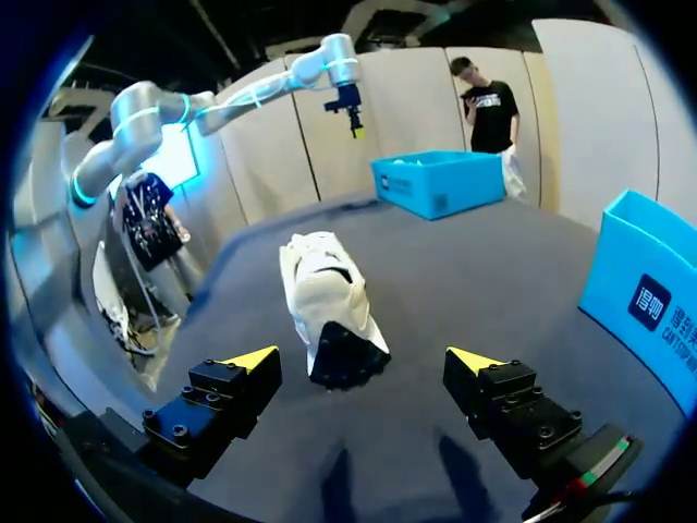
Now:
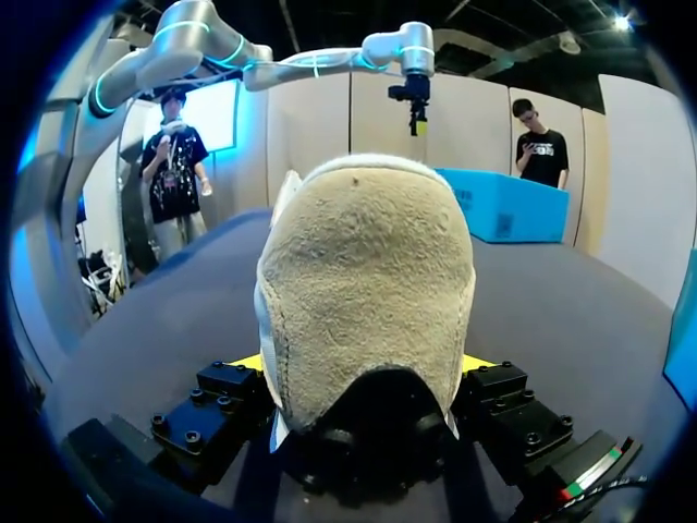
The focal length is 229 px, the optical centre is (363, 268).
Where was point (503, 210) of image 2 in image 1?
[437, 192]
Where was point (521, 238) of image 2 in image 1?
[461, 207]
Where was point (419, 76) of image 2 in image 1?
[348, 87]
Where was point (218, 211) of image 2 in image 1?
[202, 239]
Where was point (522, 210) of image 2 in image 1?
[455, 186]
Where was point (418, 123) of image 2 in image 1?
[356, 130]
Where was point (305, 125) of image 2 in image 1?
[259, 138]
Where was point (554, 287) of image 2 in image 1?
[478, 248]
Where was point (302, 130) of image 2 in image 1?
[257, 143]
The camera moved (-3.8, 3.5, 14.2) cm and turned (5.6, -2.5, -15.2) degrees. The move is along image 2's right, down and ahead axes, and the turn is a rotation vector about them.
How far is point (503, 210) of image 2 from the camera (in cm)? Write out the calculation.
Same point in image 1: (437, 192)
Lens distortion: too large to triangulate
Depth ≈ 38.3 cm
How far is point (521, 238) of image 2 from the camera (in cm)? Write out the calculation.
Same point in image 1: (461, 207)
Lens distortion: too large to triangulate
Depth ≈ 41.6 cm
